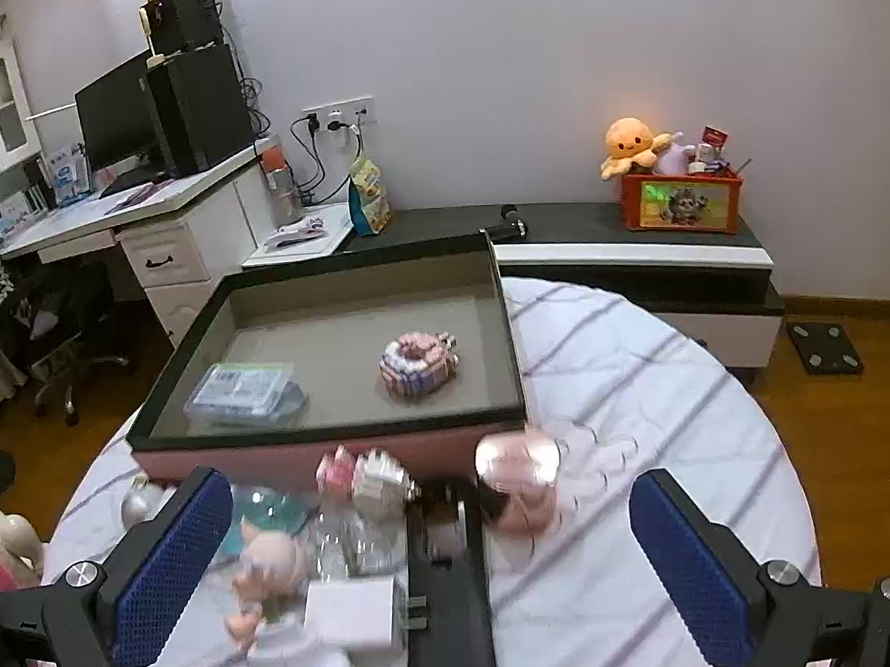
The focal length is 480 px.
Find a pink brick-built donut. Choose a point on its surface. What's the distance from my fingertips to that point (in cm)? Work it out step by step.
Where the fingertips would meet: pixel (431, 469), depth ≈ 12.9 cm
Pink brick-built donut: pixel (417, 365), depth ≈ 34.7 cm
Forward = object depth − fingertip depth = 34.7 − 12.9 = 21.8 cm
Right of the fingertips ≈ -0.8 cm
Down from the fingertips ≈ -1.7 cm
Total distance = √(forward² + right² + down²) = √(21.8² + (-0.8)² + (-1.7)²) = 21.9 cm
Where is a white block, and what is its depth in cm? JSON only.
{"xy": [352, 612], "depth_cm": 20.9}
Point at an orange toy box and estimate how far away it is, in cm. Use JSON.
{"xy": [680, 199], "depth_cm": 106.9}
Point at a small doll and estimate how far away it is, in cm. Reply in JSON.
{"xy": [267, 570], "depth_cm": 22.1}
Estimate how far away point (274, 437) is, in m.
0.276
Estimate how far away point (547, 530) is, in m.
0.249
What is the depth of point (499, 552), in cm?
24.4
